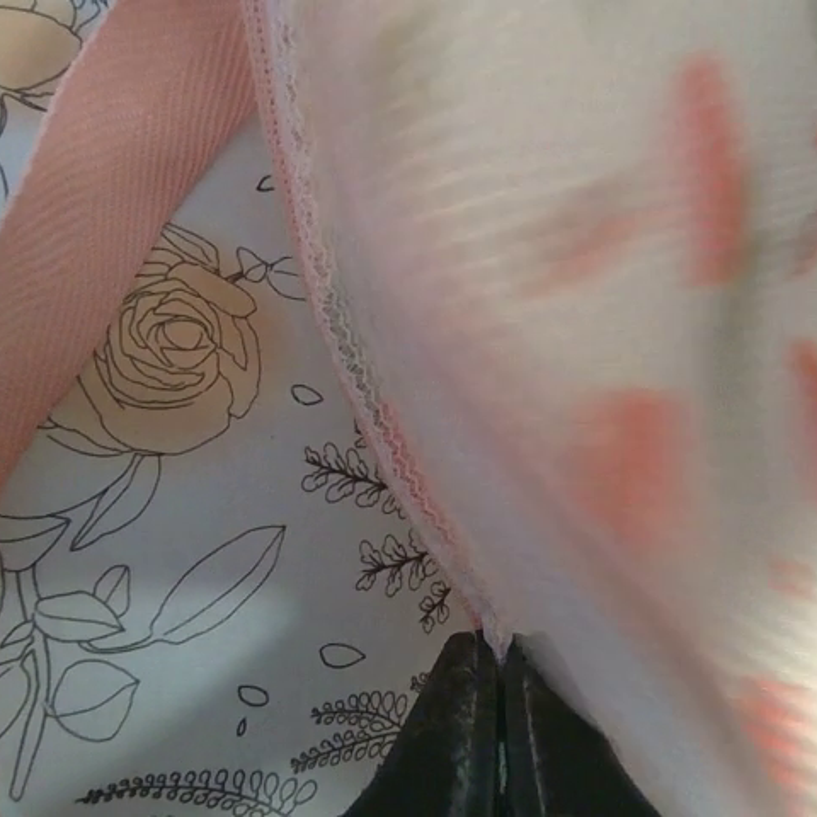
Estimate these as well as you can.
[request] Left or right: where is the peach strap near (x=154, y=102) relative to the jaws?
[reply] left
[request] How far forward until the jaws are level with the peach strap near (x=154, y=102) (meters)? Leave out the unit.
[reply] 0.028
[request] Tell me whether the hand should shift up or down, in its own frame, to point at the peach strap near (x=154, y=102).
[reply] up
